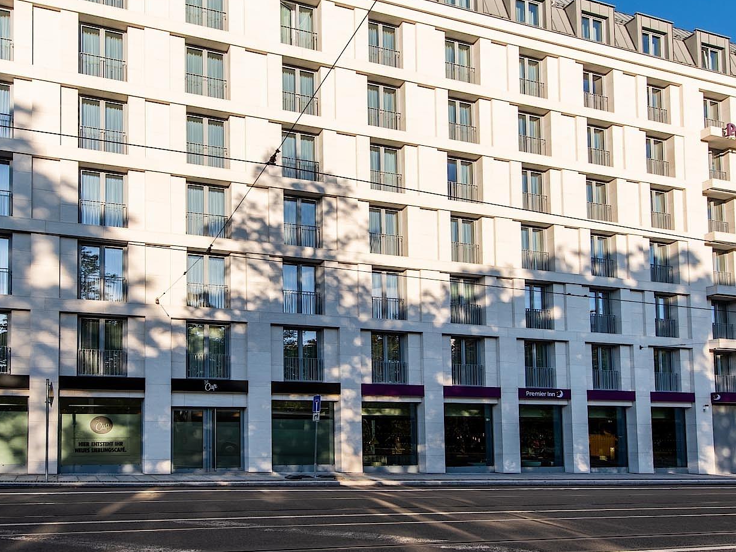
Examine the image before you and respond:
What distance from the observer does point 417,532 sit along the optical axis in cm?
1678

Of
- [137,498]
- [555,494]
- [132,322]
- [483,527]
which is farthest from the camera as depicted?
[132,322]

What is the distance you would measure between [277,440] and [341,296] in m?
6.16

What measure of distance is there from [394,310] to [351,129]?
773cm

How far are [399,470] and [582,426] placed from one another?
910cm

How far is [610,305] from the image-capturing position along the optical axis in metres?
44.0

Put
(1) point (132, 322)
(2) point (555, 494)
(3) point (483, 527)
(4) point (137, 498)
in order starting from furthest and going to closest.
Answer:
1. (1) point (132, 322)
2. (2) point (555, 494)
3. (4) point (137, 498)
4. (3) point (483, 527)

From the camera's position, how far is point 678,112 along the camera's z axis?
154ft

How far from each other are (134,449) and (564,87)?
83.6 feet

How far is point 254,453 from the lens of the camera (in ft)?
115

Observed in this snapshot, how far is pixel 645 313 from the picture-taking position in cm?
4435

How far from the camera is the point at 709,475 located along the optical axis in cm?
4338

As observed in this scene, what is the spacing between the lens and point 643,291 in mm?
44484

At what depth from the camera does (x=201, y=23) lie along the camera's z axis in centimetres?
3626

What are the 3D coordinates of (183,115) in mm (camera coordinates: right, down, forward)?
(-7104, -6168, 35205)

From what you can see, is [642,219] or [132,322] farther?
[642,219]

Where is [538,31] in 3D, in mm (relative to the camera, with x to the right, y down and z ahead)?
(8001, -11477, 42934)

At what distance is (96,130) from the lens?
3403 centimetres

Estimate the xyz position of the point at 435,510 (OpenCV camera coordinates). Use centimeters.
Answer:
(151, 527, 2117)

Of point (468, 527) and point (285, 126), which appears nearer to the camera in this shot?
point (468, 527)

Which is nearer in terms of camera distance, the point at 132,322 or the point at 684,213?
the point at 132,322

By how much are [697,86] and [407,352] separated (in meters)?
22.0

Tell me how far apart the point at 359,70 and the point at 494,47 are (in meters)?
7.37
